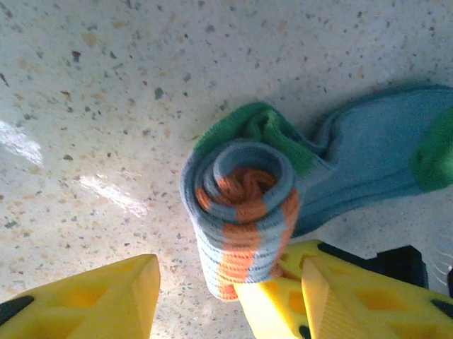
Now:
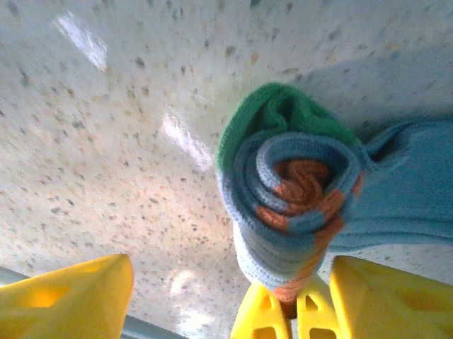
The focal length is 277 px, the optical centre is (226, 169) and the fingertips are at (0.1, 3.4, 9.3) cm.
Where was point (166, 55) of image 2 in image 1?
[92, 147]
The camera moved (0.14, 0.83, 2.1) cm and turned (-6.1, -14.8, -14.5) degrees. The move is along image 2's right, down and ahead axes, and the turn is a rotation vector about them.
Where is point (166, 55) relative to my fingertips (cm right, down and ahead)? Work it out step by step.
Match in image 1: (92, 147)
Lens distortion: small
With the camera's turn undone = (92, 147) rotated by (6.1, 14.8, 14.5) degrees = (182, 98)
Parallax in y = 98 - 55 = 43 px
Pixels from centre = 98 - 169 = -71 px
Depth = (focal length * move down - pixels from centre * move ahead) / parallax = (277 * 0.83 - (-71) * 2.1) / 43 = (229.91 - (-149.1)) / 43 = 379.01 / 43 = 8.8 cm
Right of the camera = (x - centre x) * depth / focal length = (166 - 226) * 8.8 / 277 = -1.9 cm
Down from the camera = (y - centre y) * depth / focal length = (55 - 169) * 8.8 / 277 = -3.6 cm
From the fingertips = (right, down, depth) - fingertips = (-1.9, -3.6, 8.8) - (0.1, 3.4, 9.3) = (-2.0, -7.0, -0.5) cm
Would the fingertips close on that exact spot? no
